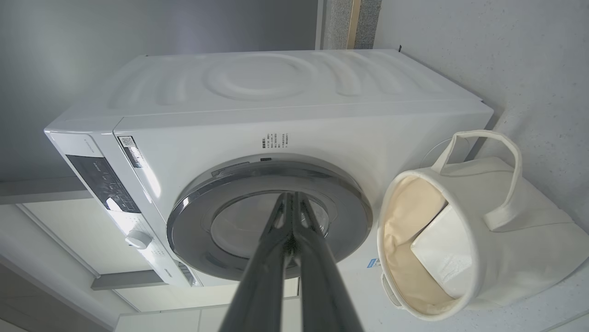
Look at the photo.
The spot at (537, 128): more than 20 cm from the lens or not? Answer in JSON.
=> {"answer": true}
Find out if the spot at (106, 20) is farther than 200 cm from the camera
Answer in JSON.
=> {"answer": false}
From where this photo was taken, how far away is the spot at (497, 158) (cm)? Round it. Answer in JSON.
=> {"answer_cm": 45}
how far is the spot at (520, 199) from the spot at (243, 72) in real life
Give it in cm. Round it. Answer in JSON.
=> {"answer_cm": 57}
